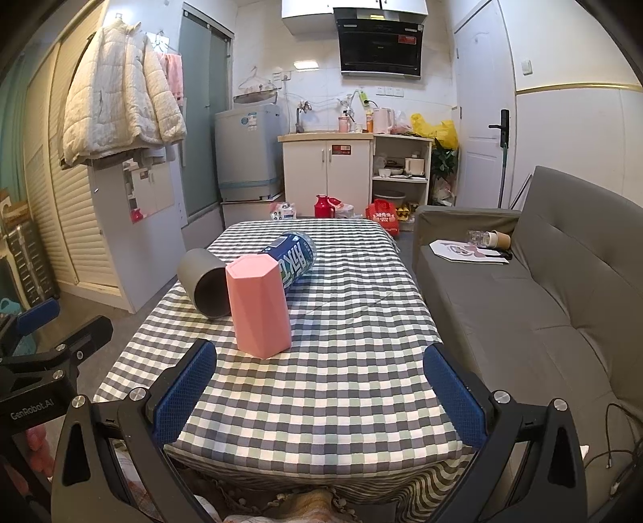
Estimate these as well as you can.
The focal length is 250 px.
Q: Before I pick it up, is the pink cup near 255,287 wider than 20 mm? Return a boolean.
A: true
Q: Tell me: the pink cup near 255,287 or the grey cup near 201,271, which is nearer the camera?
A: Going with the pink cup.
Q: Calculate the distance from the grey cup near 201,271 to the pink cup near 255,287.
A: Close to 10.8 cm.
